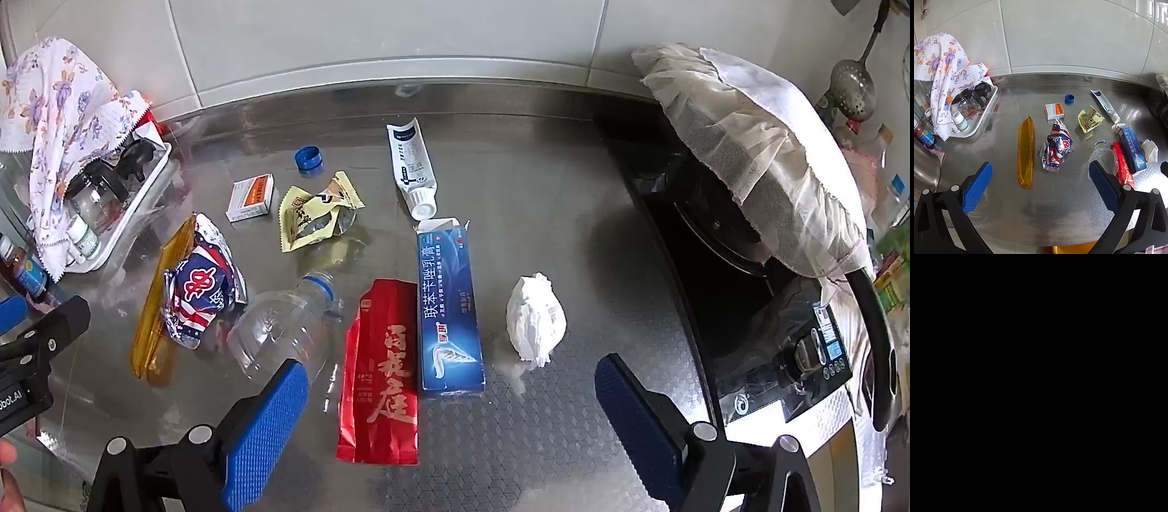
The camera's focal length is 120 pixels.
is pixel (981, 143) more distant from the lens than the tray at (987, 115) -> No.
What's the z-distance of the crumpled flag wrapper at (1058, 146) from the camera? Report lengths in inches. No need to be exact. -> 9 in.
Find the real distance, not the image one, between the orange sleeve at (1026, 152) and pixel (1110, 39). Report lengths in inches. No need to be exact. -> 19 in.
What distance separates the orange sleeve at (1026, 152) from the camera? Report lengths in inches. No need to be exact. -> 10 in.
